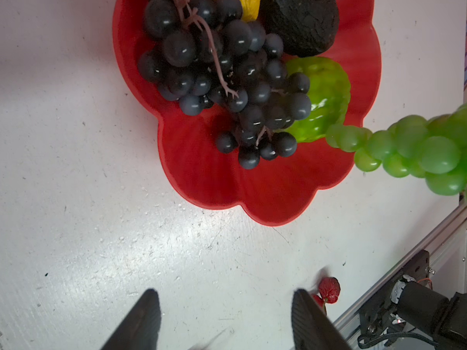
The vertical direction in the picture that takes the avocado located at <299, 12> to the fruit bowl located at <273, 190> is down.
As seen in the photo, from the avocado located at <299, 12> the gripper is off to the left.
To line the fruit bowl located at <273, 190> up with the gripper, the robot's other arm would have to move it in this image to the left.
